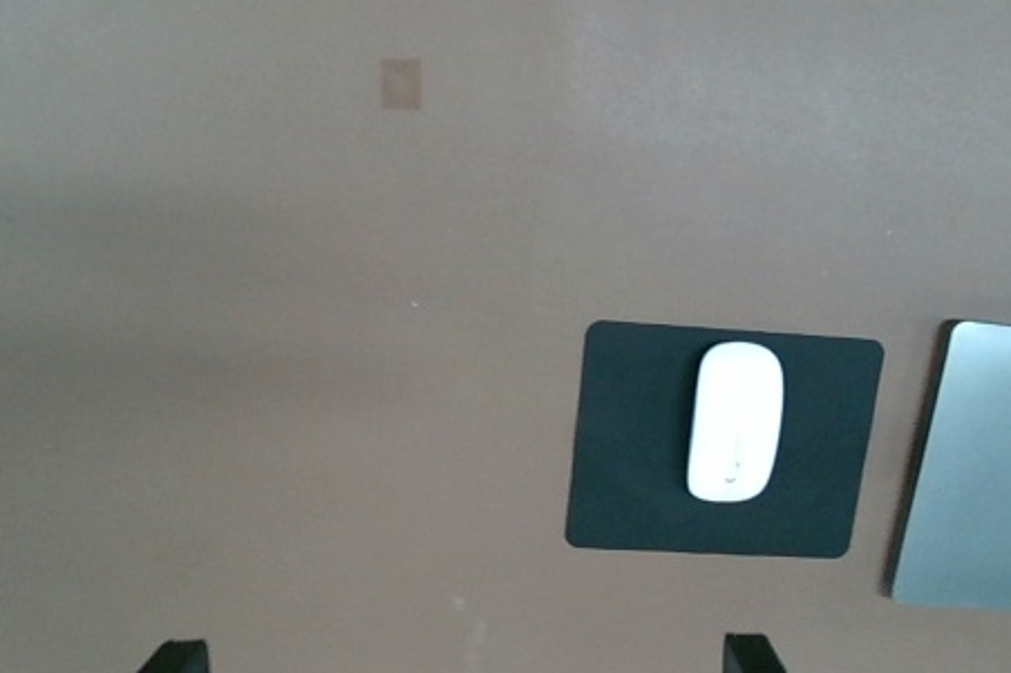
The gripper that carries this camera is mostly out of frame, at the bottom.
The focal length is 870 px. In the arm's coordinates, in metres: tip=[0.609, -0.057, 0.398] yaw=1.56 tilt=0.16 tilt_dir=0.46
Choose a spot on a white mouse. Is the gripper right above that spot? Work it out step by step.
White mouse: at (739, 372)
Going straight down, the gripper lands at: (463, 278)
Offset right in the image ≈ 0.182 m
Offset up in the image ≈ -0.067 m
Image right, in the arm's axes = (cos(yaw), sin(yaw)) = (cos(1.56), sin(1.56)) = (0.011, 1.000)
Image up, in the arm's axes = (-sin(yaw), cos(yaw)) = (-1.000, 0.011)
Move = offset right × image right + offset up × image up = 0.182 × (0.011, 1.000) + (-0.067) × (-1.000, 0.011) = (0.069, 0.181) m
Goal = tip + move = (0.609, -0.057) + (0.069, 0.181) = (0.678, 0.124) m
Distance to move = √(0.069² + 0.181²) = 0.194 m
Lined up (within 0.02 m)? 0.194 ≥ 0.02, so no
